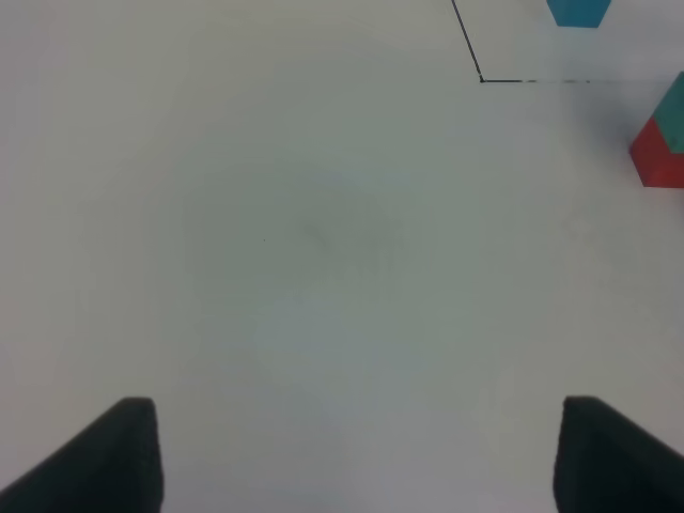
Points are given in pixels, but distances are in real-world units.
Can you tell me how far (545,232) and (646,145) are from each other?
116 millimetres

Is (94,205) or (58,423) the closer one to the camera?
(58,423)

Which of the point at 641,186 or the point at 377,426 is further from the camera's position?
the point at 641,186

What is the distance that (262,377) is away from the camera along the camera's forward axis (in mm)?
373

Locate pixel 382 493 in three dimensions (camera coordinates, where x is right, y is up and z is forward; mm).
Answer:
(22, -125, 341)

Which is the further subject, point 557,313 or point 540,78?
point 540,78

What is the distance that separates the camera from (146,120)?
19.01 inches

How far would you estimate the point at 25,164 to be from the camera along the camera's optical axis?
0.45 meters

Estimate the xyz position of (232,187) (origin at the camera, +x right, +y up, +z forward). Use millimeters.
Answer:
(-75, 46, 453)

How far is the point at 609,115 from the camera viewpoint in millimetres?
530

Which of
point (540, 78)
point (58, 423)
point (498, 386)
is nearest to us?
point (58, 423)

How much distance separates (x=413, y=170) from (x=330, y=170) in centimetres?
6.1

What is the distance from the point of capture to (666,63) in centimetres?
57.6

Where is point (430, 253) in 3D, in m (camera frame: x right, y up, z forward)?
(0.060, -0.001, 0.435)

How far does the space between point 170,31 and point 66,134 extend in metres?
0.14

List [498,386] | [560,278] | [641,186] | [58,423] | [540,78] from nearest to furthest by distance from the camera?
1. [58,423]
2. [498,386]
3. [560,278]
4. [641,186]
5. [540,78]

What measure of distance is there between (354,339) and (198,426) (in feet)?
0.34

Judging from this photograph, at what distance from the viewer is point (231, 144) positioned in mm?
477

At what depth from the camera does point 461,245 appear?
44.1 centimetres

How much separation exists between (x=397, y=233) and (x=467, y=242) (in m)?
0.05

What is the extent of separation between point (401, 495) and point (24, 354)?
223mm

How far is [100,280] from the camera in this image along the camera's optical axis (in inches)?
15.81

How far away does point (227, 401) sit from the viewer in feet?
1.19
